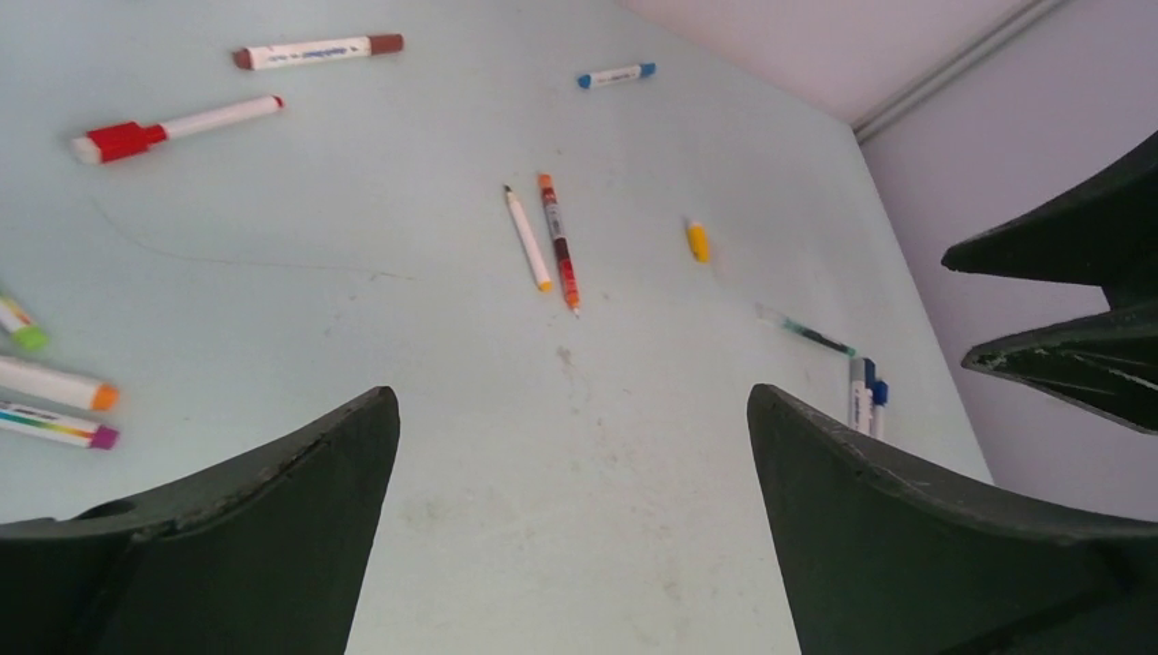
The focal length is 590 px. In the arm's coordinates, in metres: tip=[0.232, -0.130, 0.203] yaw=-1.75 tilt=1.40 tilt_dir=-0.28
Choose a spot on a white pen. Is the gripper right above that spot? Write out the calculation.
White pen: pixel (512, 198)
Spot straight below the gripper: (361, 520)
Offset right in the image: about 0.068 m
Offset up in the image: about 0.240 m
Image right, in the arm's axes = (cos(yaw), sin(yaw)) = (cos(-1.75), sin(-1.75)) = (-0.178, -0.984)
Image up, in the arm's axes = (-sin(yaw), cos(yaw)) = (0.984, -0.178)
Move = offset right * image right + offset up * image up = 0.068 * (-0.178, -0.984) + 0.240 * (0.984, -0.178) = (0.224, -0.110) m
Target = tip + move = (0.232, -0.130) + (0.224, -0.110) = (0.456, -0.240) m
Length of the move = sqrt(0.224^2 + (-0.110)^2) = 0.250 m
Lined up (within 0.02 m)? 0.250 >= 0.02, so no
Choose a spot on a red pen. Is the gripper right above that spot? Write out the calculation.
Red pen: pixel (544, 178)
Spot straight below the gripper: (361, 520)
Offset right in the image: about 0.093 m
Offset up in the image: about 0.271 m
Image right, in the arm's axes = (cos(yaw), sin(yaw)) = (cos(-1.75), sin(-1.75)) = (-0.178, -0.984)
Image up, in the arm's axes = (-sin(yaw), cos(yaw)) = (0.984, -0.178)
Move = offset right * image right + offset up * image up = 0.093 * (-0.178, -0.984) + 0.271 * (0.984, -0.178) = (0.250, -0.140) m
Target = tip + move = (0.232, -0.130) + (0.250, -0.140) = (0.482, -0.270) m
Length of the move = sqrt(0.250^2 + (-0.140)^2) = 0.287 m
Lined up (within 0.02 m)? 0.287 >= 0.02, so no
